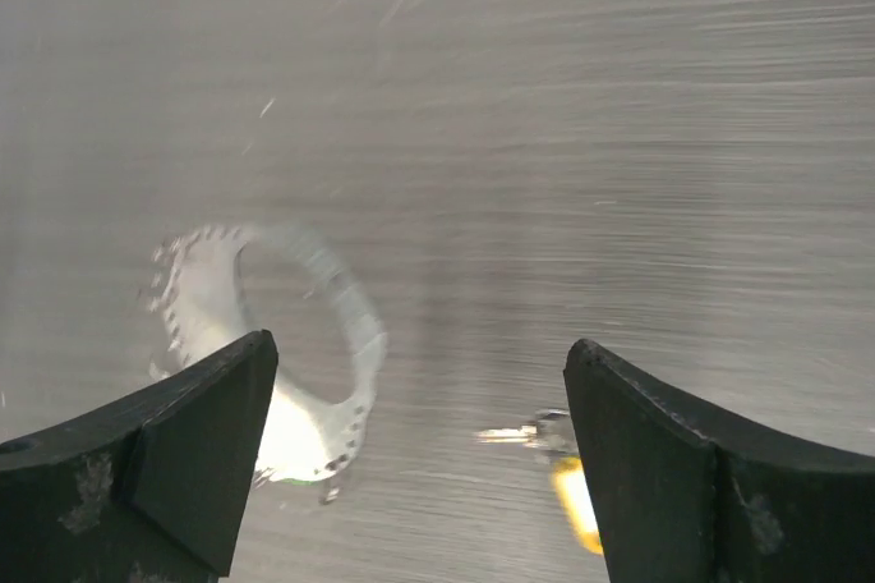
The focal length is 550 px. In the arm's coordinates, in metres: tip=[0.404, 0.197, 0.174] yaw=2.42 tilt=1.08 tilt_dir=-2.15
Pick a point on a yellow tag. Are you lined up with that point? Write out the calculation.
Yellow tag: pixel (569, 480)
Spot straight below the gripper: (494, 368)
Error right in the image: about 0.037 m
Error up in the image: about -0.057 m
Image right, in the arm's axes = (cos(yaw), sin(yaw)) = (cos(2.42), sin(2.42)) = (-0.751, 0.661)
Image up, in the arm's axes = (-sin(yaw), cos(yaw)) = (-0.661, -0.751)
Move = error right * image right + error up * image up = 0.037 * (-0.751, 0.661) + (-0.057) * (-0.661, -0.751) = (0.010, 0.067) m
New position = tip + move = (0.404, 0.197) + (0.010, 0.067) = (0.414, 0.264) m
Distance to move = sqrt(0.010^2 + 0.067^2) = 0.068 m
Lined up (within 0.02 m)? 0.068 >= 0.02, so no
